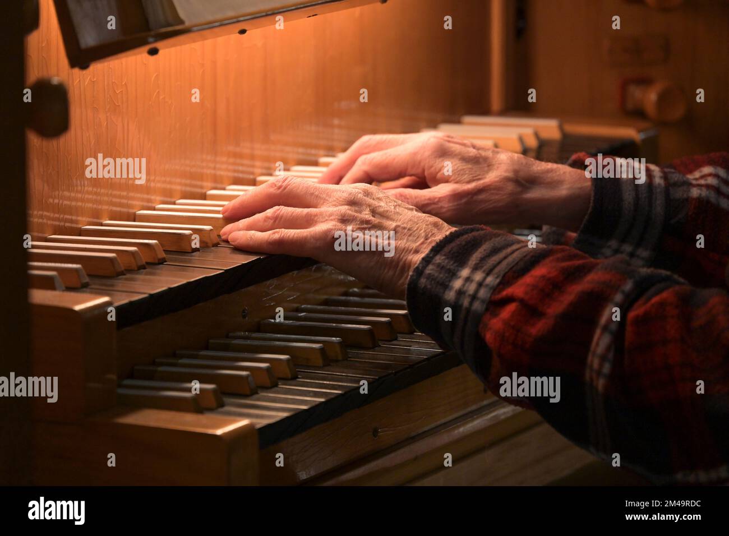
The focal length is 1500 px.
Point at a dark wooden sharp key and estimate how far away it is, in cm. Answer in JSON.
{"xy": [201, 376], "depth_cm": 110.1}
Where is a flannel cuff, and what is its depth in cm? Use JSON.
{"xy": [462, 289], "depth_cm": 108.3}
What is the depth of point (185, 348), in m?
1.174
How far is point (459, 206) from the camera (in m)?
1.339
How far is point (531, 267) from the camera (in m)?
1.079
